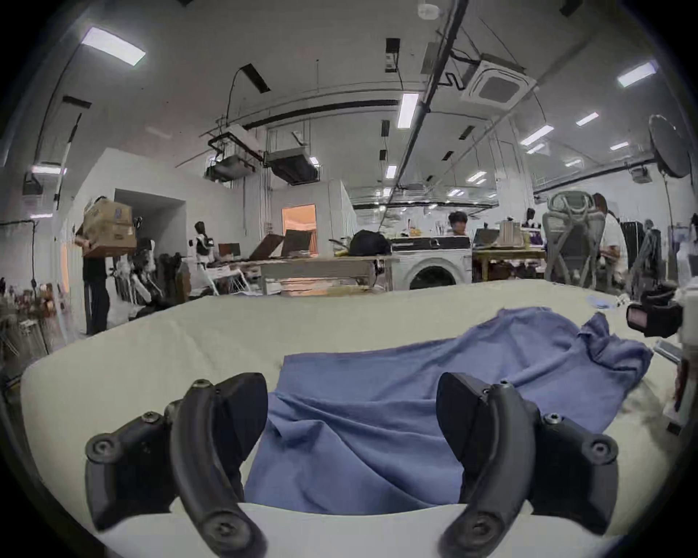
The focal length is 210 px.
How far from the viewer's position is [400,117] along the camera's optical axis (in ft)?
10.44

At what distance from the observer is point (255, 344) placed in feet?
1.35

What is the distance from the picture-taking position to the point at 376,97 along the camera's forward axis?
13.613 feet

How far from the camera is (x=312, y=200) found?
612.9 cm

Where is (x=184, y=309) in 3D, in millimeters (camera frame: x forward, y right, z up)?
(715, -719, -130)

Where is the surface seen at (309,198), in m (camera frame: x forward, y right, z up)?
(6.121, -1.252, 2.571)

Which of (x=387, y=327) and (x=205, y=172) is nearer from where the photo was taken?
(x=387, y=327)

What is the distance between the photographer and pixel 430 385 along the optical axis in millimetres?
239

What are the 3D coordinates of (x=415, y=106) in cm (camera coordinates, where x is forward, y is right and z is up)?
(276.6, 120.3, 314.5)

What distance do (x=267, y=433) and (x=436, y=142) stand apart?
958.2 cm

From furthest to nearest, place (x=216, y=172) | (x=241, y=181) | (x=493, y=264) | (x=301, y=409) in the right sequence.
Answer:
(x=241, y=181), (x=216, y=172), (x=493, y=264), (x=301, y=409)

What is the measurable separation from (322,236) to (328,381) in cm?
624.5

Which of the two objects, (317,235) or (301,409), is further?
(317,235)

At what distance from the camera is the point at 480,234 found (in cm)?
156.8

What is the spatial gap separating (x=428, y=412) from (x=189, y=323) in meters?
0.69

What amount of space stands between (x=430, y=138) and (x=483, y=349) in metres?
8.99

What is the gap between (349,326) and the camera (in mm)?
519

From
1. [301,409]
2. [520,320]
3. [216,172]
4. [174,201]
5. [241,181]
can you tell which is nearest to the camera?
[301,409]

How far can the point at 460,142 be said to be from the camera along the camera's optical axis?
655.2 centimetres

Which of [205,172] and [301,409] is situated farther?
[205,172]

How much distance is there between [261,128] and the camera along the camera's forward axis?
16.017 feet

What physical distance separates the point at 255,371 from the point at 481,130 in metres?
9.16

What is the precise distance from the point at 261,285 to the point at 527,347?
4.946 feet
